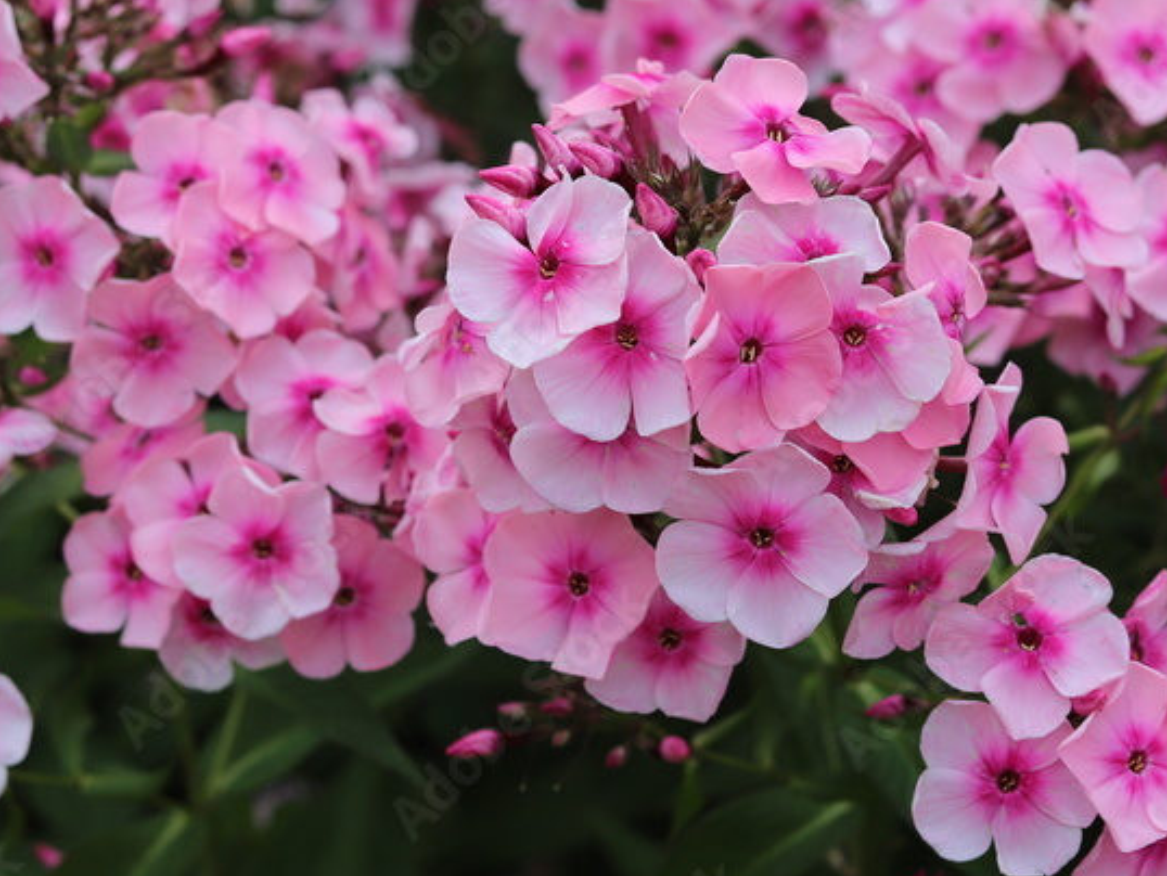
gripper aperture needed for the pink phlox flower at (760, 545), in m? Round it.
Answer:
Roughly 0.03 m
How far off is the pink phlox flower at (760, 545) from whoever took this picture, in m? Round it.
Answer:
Roughly 0.37 m
